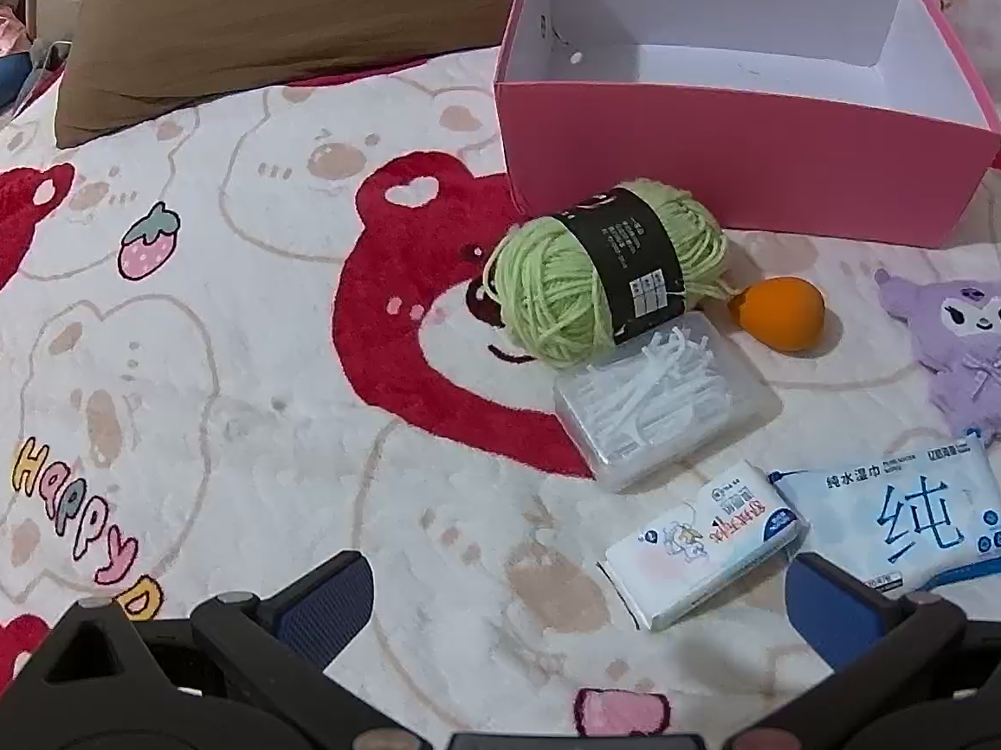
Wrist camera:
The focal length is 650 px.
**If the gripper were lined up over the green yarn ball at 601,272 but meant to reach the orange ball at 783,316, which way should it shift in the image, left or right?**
right

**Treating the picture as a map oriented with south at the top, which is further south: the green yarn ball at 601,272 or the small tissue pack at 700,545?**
the green yarn ball

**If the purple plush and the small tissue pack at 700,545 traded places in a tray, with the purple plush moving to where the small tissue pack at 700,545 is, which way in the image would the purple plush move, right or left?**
left

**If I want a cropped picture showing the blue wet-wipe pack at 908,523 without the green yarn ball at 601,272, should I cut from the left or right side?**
left

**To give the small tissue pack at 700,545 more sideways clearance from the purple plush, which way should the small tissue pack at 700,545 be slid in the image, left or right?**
left

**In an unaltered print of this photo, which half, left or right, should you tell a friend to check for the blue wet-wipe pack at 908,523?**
right

